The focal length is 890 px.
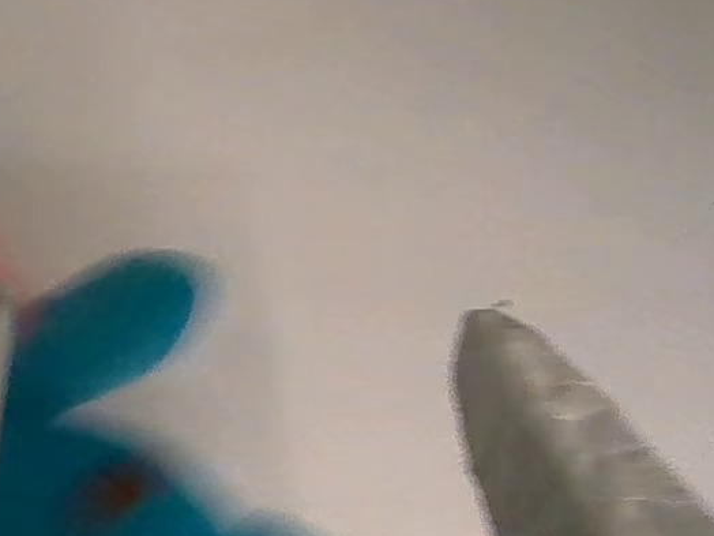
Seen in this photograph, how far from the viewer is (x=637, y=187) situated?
0.43 meters

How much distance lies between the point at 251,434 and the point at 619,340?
0.17 m

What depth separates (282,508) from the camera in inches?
10.73

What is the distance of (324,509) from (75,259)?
0.372 ft

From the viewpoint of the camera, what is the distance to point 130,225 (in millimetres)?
295

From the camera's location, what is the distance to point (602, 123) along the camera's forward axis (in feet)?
1.46

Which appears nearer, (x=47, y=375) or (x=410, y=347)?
(x=47, y=375)

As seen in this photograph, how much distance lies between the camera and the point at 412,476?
0.987ft

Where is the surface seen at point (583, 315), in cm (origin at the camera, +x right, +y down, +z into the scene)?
(8.6, 2.0, 37.6)

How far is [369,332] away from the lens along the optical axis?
322 mm

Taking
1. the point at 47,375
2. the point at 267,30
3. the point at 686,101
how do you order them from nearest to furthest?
the point at 47,375 < the point at 267,30 < the point at 686,101

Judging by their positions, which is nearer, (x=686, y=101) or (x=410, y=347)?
(x=410, y=347)

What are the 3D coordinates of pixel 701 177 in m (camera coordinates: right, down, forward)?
(0.153, -0.039, 0.457)

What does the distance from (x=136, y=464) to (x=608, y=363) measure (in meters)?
0.24

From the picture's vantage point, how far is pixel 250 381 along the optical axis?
28.8 cm

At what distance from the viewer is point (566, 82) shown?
448 mm

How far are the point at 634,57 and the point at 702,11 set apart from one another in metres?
0.07

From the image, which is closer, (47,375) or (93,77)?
(47,375)

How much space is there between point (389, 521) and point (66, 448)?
149 millimetres

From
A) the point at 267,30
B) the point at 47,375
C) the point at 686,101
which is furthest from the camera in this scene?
the point at 686,101

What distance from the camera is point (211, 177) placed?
0.32 m

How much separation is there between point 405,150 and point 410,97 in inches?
1.18

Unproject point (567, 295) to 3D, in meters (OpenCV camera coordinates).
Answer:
(0.080, 0.012, 0.378)
